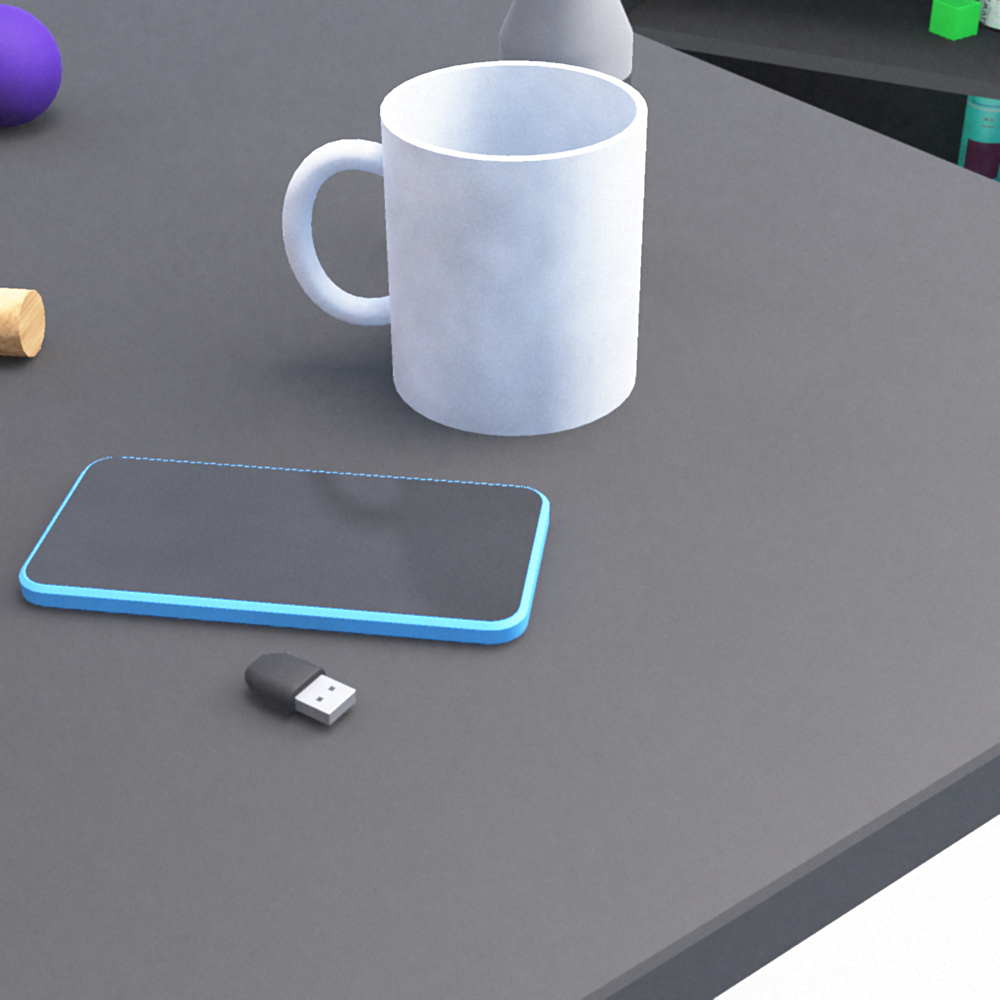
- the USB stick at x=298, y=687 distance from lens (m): 0.470
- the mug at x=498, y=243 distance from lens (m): 0.553
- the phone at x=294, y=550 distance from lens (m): 0.524
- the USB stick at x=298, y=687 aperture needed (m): 0.016
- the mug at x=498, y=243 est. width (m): 0.124
